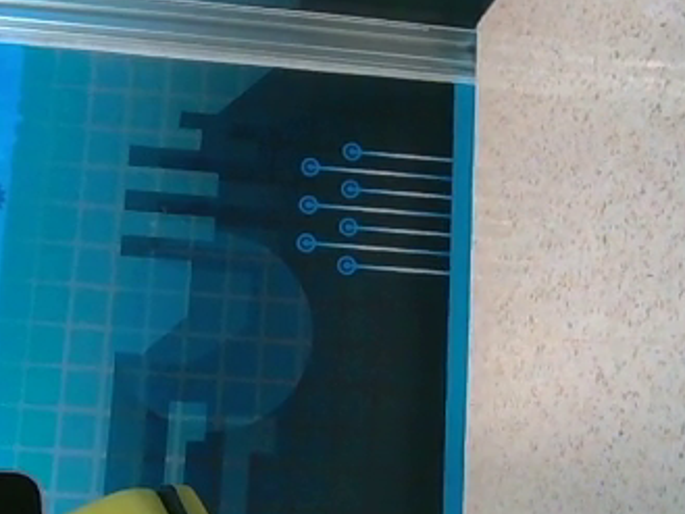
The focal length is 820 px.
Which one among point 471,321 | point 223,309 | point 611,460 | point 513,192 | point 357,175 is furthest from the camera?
point 357,175

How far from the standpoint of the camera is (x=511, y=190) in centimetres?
63.4

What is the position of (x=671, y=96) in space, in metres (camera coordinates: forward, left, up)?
(0.435, -0.162, 0.079)

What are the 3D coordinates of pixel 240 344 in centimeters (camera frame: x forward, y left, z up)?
(73.3, 9.3, -7.9)

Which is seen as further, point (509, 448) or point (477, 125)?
point (477, 125)

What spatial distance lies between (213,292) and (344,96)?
22.8 centimetres

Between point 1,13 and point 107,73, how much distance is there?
11.0 centimetres

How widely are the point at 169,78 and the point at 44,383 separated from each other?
0.31 meters

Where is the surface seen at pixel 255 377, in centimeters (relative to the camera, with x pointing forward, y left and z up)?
(72.9, 7.9, -10.9)

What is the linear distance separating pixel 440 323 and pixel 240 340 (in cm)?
18.6

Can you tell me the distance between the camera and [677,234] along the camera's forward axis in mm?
417

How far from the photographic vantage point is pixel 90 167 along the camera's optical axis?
0.74 meters

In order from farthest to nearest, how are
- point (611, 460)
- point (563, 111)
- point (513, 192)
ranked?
point (513, 192), point (563, 111), point (611, 460)

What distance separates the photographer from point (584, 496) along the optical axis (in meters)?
0.47

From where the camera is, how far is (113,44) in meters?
0.76

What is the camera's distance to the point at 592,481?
0.47 meters

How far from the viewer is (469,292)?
0.70 metres

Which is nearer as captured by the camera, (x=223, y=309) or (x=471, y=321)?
(x=471, y=321)

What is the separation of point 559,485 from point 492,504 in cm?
10.5

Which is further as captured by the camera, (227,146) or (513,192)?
(227,146)

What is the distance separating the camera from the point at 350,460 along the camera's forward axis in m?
0.73

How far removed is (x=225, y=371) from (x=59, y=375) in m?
0.15

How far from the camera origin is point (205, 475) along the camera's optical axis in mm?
702
